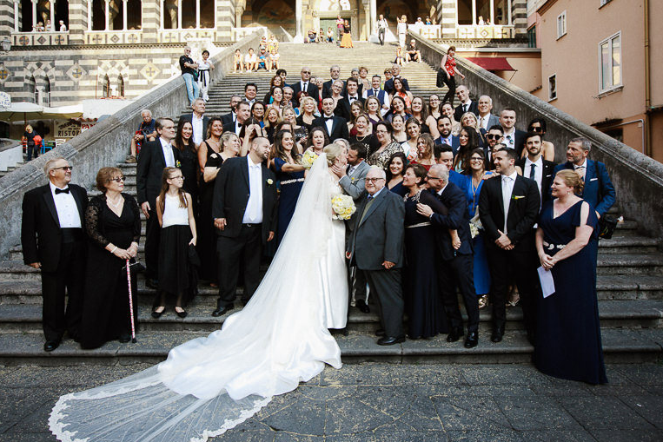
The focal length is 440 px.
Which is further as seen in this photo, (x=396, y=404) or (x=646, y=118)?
(x=646, y=118)

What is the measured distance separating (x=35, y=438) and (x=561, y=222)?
15.4 feet

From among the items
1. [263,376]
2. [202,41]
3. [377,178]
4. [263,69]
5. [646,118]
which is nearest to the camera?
[263,376]

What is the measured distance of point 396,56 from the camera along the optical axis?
57.2ft

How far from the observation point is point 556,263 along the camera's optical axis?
4.17 metres

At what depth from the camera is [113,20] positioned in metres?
28.5

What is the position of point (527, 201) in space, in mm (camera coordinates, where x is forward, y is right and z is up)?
(4559, 2043, 210)

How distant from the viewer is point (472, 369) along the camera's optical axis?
440cm

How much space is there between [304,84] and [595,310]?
7.69m

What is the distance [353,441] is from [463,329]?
7.03 feet

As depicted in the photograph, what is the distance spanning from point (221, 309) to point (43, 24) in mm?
29741

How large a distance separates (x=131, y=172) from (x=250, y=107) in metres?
2.78

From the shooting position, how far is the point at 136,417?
346 centimetres

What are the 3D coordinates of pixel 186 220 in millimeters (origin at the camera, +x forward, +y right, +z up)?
(5217, -1708, 14)

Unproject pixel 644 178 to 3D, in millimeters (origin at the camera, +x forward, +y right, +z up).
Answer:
(6457, 4634, 633)

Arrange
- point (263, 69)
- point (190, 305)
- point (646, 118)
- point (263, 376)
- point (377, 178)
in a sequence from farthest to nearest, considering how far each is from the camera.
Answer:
point (263, 69), point (646, 118), point (190, 305), point (377, 178), point (263, 376)

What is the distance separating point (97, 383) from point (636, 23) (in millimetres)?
15508

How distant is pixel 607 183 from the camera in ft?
16.6

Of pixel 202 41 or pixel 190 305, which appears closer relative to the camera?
pixel 190 305

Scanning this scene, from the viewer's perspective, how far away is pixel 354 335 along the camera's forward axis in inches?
196

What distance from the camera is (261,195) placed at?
17.9 ft

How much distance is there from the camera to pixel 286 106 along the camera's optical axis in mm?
8219
